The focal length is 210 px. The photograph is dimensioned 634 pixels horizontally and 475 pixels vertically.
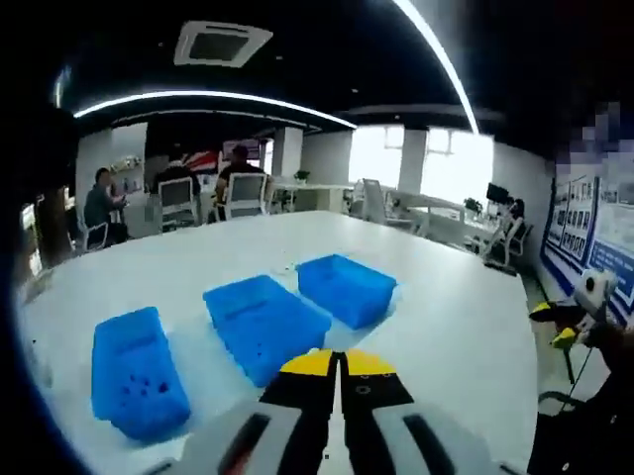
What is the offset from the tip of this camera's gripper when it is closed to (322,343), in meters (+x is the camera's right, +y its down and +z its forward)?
(-0.010, 0.064, 0.135)

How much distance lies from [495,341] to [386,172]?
491.4 cm

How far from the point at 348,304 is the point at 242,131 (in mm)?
5833

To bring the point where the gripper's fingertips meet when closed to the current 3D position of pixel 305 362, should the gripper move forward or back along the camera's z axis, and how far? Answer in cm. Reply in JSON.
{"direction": "back", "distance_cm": 2.9}

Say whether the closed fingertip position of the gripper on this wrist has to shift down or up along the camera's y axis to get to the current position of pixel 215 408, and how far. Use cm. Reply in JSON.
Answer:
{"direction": "down", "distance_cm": 11.5}

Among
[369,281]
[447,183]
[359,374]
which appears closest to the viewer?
[359,374]

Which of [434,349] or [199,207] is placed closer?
[434,349]

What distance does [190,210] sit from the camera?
6.568 ft

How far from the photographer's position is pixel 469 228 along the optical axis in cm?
179.9

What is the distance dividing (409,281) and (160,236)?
917 millimetres

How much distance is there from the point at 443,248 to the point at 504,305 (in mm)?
450

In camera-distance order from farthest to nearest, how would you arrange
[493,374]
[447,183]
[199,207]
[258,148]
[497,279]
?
[447,183] > [258,148] > [199,207] > [497,279] > [493,374]

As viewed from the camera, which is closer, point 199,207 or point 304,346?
point 304,346

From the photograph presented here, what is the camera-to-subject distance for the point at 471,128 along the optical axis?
10.174ft

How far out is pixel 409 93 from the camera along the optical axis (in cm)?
258.1

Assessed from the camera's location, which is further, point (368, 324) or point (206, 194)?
point (206, 194)

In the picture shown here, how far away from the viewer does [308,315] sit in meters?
0.280

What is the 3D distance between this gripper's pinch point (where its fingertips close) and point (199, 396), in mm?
191

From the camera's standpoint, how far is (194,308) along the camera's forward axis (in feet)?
1.025

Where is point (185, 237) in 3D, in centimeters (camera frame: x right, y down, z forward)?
(-54.9, -7.2, 64.4)

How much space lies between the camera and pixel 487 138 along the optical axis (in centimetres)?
301.3

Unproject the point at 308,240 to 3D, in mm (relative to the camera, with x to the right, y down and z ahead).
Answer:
(-81, -57, 726)

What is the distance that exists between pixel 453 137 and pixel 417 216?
3044 millimetres

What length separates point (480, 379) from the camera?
0.692 feet

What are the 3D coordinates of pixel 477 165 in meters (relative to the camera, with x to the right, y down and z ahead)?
(3.160, -1.982, 3.386)

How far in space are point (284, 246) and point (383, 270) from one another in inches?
12.21

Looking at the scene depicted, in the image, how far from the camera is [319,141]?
528.3 cm
